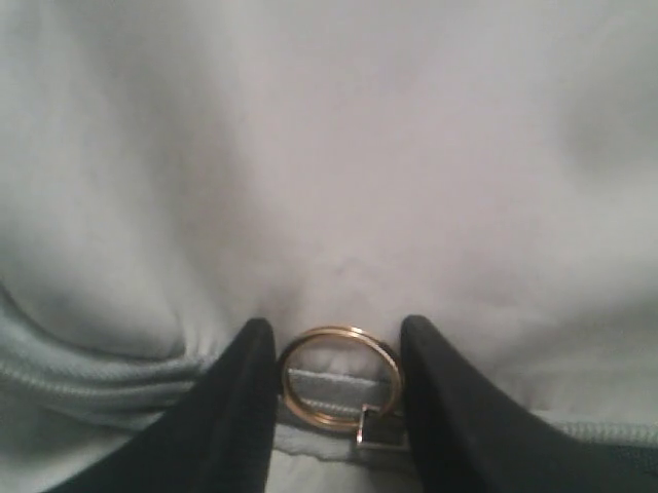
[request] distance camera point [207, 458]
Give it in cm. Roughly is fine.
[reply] 7 cm.
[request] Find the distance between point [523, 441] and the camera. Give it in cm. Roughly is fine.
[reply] 7 cm.
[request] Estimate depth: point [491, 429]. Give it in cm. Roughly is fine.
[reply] 7 cm.
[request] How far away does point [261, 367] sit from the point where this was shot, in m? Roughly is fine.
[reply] 0.09 m.
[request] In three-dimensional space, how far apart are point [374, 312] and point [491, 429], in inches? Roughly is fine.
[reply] 2 in.
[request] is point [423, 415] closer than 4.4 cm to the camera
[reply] No.
